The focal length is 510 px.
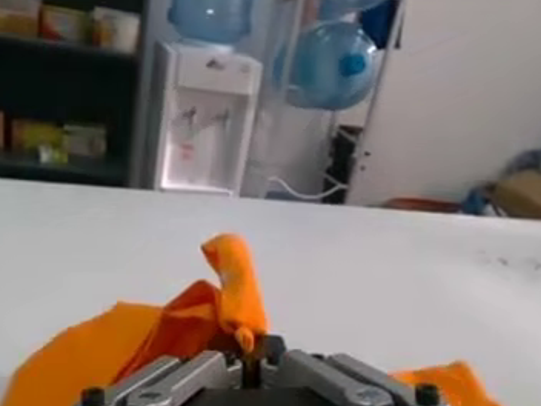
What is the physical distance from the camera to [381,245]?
0.65 m

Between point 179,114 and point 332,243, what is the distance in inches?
41.52

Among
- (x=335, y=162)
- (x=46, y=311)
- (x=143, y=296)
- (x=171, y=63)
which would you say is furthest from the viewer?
(x=335, y=162)

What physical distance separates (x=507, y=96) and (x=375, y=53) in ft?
3.26

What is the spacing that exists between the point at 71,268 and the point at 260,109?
5.424 feet

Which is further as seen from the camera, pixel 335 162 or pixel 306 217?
pixel 335 162

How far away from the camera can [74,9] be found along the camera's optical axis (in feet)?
5.30

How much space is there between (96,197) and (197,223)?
13.2 centimetres

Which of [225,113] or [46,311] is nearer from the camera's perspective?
[46,311]

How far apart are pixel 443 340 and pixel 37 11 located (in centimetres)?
158.1

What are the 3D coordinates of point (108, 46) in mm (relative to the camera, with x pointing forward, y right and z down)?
(1551, -509, -487)

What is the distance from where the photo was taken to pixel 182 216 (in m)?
0.61

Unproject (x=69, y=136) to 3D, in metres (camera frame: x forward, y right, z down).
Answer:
(1.722, -0.706, -0.236)

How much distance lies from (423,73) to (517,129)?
607 mm

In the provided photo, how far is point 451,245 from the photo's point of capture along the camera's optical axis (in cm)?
69.7

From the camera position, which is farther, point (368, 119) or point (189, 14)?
point (368, 119)

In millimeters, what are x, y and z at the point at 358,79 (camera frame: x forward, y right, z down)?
(1603, 267, -379)

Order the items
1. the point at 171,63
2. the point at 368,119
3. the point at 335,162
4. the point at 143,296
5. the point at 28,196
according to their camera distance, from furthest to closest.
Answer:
1. the point at 335,162
2. the point at 368,119
3. the point at 171,63
4. the point at 28,196
5. the point at 143,296

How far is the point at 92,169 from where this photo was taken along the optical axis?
1.65 meters

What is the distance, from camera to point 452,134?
7.800 feet

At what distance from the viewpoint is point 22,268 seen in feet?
1.41

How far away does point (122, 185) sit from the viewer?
66.71 inches

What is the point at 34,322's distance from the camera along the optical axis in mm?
368
